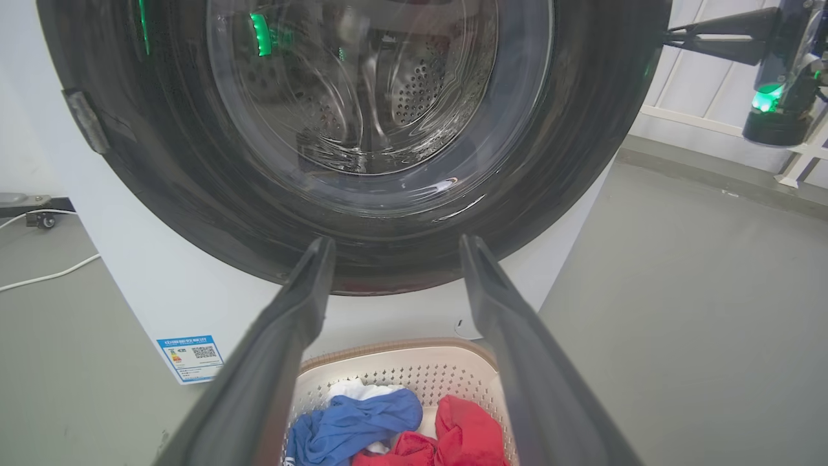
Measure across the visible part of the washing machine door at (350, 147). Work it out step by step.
True size ≈ 47.7 cm
Edge pixels: (92, 147), (619, 147)
Size in pixels = 619 − 92 = 527 px
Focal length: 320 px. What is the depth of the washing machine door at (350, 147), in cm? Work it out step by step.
Depth = focal length × true size / size in pixels = 320 × 47.7 / 527 = 29.0 cm
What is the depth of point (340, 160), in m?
0.369
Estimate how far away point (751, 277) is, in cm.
83.5
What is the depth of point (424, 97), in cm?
36.8
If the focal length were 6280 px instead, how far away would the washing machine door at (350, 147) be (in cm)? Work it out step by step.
Depth = focal length × true size / size in pixels = 6280 × 47.7 / 527 = 568.4 cm
